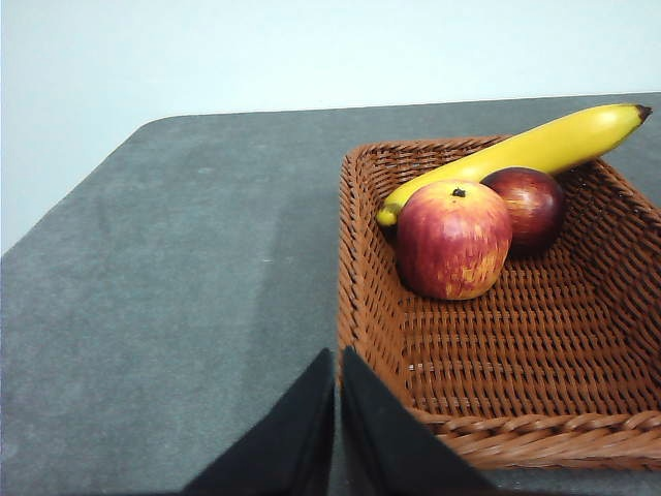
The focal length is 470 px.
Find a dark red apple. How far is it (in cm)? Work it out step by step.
Pixel: (452, 224)
Edges: (449, 299), (458, 181)
Size in pixels = √((458 - 449)² + (299 - 181)²) = 118 px
Actual size ≈ 7.4 cm
Distance = focal length × actual size / size in pixels = 470 × 7.4 / 118 = 29.5 cm
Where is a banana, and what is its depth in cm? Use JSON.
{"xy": [554, 147], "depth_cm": 34.0}
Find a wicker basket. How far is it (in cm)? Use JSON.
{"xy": [535, 372], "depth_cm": 25.6}
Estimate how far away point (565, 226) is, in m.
0.360
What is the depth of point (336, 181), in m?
0.488
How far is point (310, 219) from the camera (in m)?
0.421
